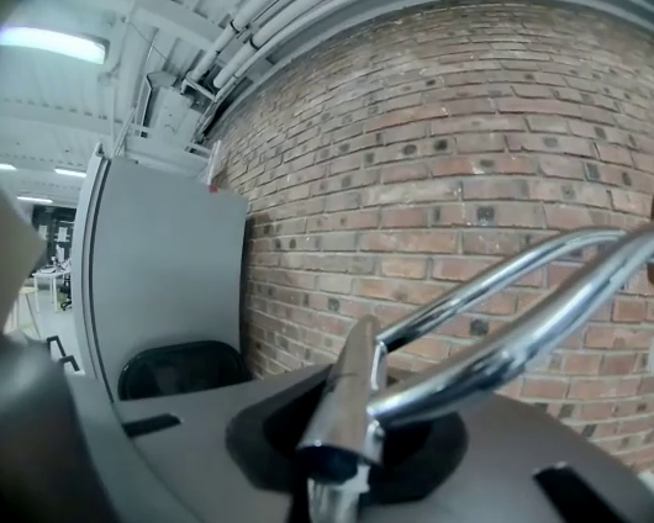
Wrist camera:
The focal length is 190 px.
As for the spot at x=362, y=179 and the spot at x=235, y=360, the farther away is the spot at x=235, y=360.
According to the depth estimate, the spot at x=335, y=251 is 20 inches from the camera.
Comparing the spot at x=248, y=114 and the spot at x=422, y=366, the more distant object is the spot at x=248, y=114.
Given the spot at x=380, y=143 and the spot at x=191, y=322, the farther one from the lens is the spot at x=191, y=322.
